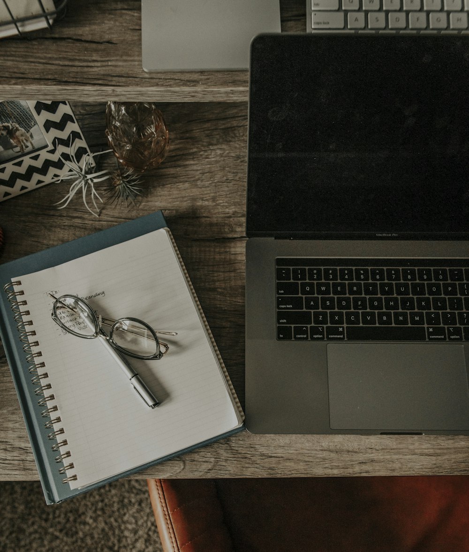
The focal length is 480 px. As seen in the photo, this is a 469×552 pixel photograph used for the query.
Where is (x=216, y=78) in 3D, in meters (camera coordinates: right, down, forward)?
(-0.02, -0.25, 0.61)

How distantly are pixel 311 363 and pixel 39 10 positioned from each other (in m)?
0.59

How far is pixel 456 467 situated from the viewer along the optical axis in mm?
705

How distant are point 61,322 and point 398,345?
510 mm

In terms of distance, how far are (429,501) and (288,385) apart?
48cm

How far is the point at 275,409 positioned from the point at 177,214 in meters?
0.36

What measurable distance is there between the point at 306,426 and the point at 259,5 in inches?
22.7

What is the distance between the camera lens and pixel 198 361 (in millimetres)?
697

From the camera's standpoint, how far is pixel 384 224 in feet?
2.42

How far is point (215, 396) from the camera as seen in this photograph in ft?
2.25

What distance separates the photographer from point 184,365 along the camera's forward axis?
0.70m

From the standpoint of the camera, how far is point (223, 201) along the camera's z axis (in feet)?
2.69

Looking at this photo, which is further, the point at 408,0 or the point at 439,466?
the point at 439,466

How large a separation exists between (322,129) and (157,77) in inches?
8.8

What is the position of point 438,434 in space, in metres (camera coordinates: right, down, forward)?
(0.30, 0.23, 0.70)

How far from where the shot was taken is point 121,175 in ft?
2.66

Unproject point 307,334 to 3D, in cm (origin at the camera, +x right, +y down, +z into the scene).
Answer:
(11, 9, 73)

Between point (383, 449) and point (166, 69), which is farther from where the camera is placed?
point (383, 449)

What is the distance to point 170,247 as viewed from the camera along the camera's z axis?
2.43 ft

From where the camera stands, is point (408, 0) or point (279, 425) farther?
point (279, 425)

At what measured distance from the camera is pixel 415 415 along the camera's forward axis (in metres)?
0.70
